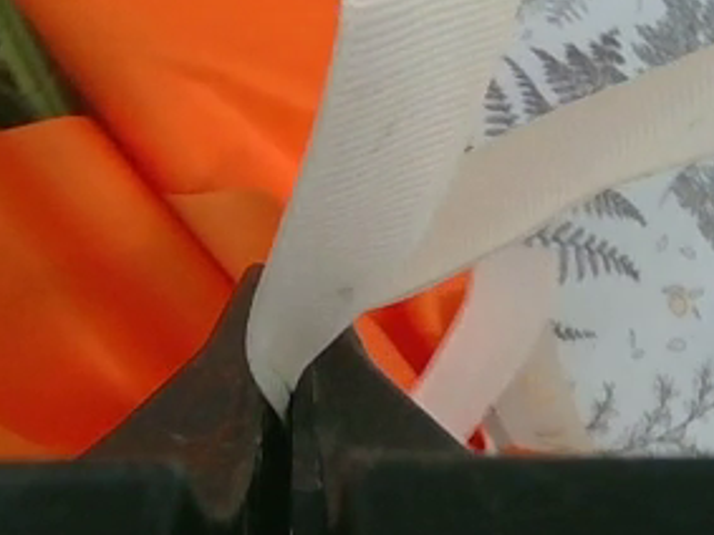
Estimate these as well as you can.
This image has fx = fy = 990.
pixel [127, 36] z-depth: 0.206 m
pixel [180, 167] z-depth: 0.211 m
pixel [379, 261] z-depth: 0.101 m
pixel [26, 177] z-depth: 0.204 m
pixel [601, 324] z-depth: 0.341 m
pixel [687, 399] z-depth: 0.354 m
